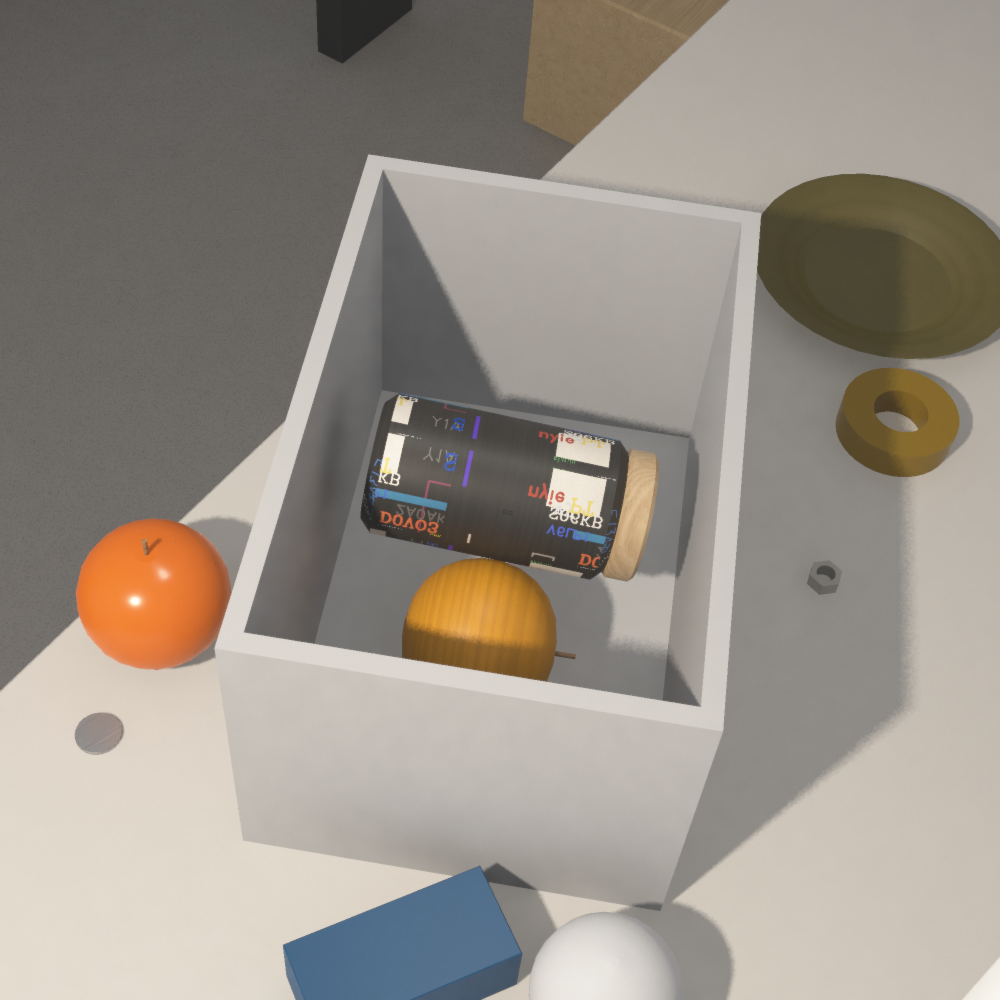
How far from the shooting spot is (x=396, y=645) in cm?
82.3

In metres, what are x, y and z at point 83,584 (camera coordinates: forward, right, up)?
(0.773, -0.203, -0.041)

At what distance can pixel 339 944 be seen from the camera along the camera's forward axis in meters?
0.687

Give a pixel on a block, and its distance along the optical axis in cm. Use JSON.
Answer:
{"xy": [412, 948], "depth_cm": 68.8}

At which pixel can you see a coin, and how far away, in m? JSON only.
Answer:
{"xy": [98, 733], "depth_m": 0.782}

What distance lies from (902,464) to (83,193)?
5.221 ft

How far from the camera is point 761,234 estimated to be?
1.010m

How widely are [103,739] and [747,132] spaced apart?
61.2 cm

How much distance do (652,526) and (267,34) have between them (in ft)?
5.901

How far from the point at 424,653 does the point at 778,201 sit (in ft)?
1.454

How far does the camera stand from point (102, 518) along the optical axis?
6.156 feet

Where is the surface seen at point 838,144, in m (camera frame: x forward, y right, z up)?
(1.098, 0.234, 0.246)

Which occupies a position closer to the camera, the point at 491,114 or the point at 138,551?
the point at 138,551

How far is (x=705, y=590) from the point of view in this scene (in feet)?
2.212

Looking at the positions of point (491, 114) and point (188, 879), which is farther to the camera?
point (491, 114)

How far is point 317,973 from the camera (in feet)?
2.227

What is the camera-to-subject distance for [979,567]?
2.890ft

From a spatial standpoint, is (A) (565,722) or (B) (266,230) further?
(B) (266,230)

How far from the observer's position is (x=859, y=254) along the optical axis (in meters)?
1.025
